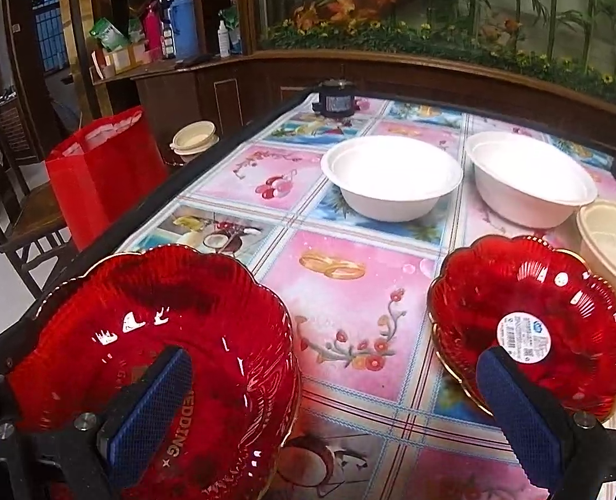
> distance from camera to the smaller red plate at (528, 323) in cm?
About 20.4 centimeters.
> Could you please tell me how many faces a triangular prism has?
Five faces.
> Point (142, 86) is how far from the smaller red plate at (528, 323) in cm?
About 177.4 centimeters.
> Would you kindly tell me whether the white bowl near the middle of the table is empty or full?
It looks empty.
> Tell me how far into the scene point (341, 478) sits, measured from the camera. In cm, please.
About 14.9 centimeters.
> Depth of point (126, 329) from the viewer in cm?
About 23.1 centimeters.
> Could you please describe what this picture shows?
Two blue-padded gripper fingers reach over a table with a colourful patterned cloth, holding shiny red scalloped dishes and pale bowls, with a red bag and a wooden counter in the background.
